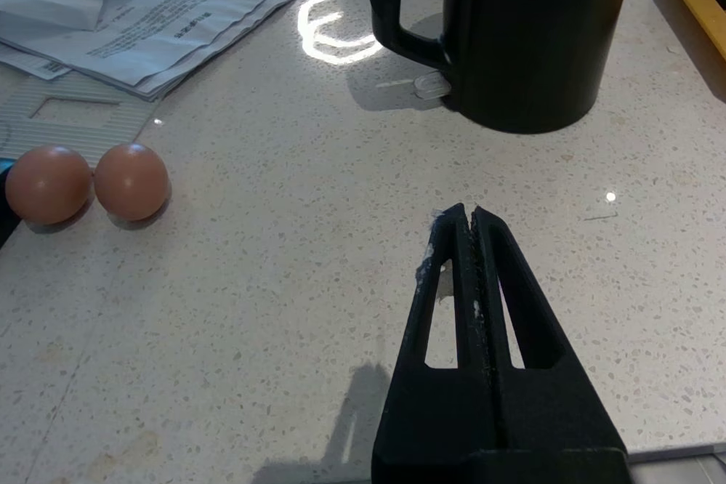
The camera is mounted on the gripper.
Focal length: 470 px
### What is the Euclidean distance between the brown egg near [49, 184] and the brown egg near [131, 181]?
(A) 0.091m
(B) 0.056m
B

